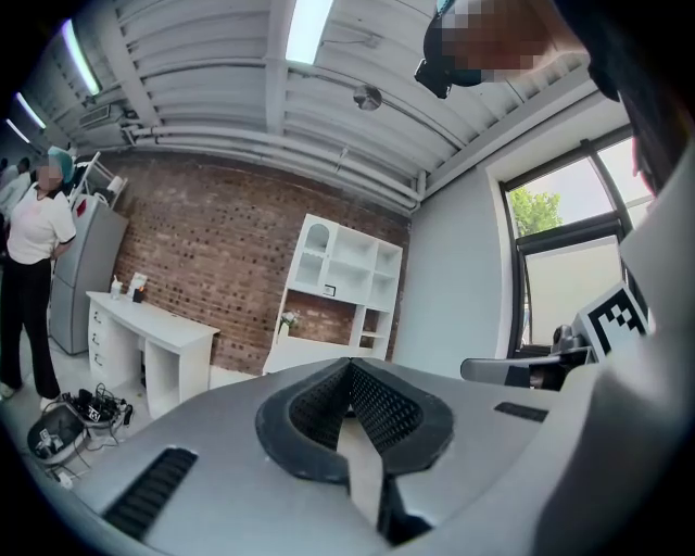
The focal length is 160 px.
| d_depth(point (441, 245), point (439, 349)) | 0.25 m |
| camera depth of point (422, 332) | 1.46 m |
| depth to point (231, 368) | 1.18 m |
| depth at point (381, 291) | 1.68 m |
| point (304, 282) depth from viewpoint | 1.26 m |
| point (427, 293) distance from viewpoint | 1.55 m |
